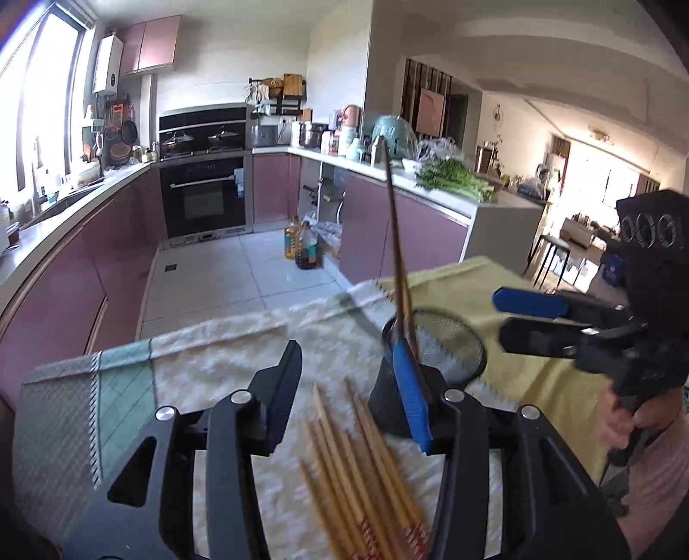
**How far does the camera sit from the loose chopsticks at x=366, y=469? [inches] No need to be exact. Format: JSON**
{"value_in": 7}

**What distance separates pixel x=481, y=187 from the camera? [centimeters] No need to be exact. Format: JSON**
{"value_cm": 79}

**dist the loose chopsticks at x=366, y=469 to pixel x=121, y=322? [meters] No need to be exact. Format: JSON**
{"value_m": 1.23}

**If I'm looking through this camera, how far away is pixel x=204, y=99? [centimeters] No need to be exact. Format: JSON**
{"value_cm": 188}

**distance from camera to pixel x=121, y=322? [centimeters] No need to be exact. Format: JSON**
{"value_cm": 86}

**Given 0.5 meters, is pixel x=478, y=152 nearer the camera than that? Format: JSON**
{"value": false}

